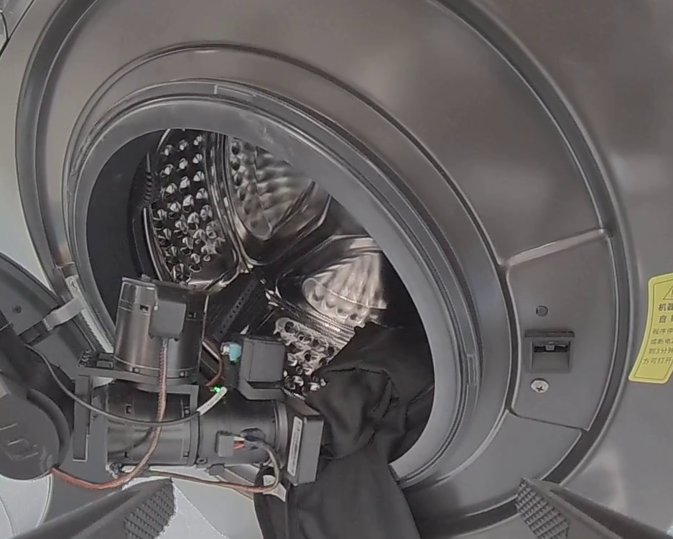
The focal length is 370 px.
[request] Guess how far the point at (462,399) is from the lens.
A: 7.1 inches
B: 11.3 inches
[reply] A
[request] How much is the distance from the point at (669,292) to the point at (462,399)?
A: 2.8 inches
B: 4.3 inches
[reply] B
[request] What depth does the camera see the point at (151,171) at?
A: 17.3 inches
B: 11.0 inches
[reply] B
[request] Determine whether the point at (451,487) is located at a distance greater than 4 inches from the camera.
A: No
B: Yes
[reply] B
